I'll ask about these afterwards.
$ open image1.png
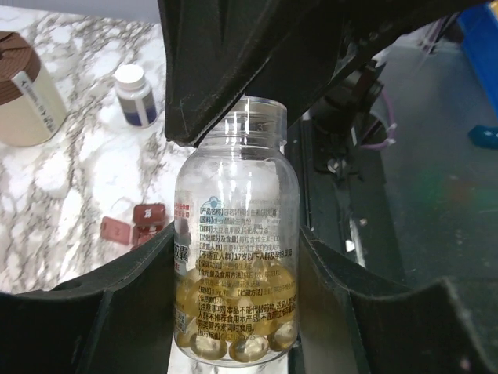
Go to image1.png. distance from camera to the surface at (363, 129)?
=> 21.1 in
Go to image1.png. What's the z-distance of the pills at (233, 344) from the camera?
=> 4.1 in
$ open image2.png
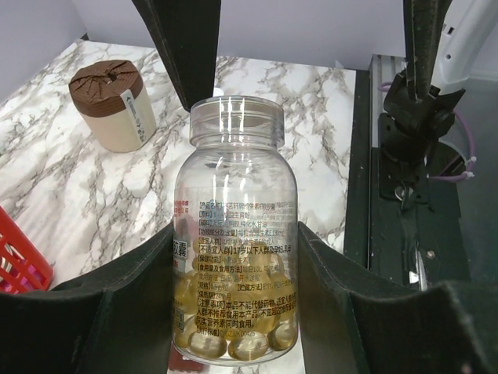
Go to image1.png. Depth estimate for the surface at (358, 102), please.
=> 16.3 in
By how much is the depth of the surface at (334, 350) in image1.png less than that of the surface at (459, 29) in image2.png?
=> 10.6 in
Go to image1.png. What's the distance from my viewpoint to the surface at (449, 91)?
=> 24.0 in
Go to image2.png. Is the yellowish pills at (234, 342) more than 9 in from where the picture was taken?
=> no
